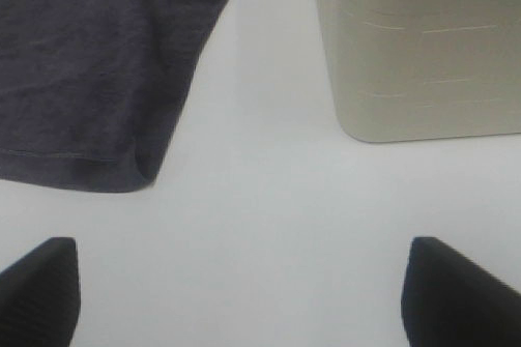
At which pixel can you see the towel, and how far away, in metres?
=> (50, 68), 0.499 meters
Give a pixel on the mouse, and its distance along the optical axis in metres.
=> I can't spot any mouse.
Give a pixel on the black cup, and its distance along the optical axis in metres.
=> I can't find the black cup in this picture.
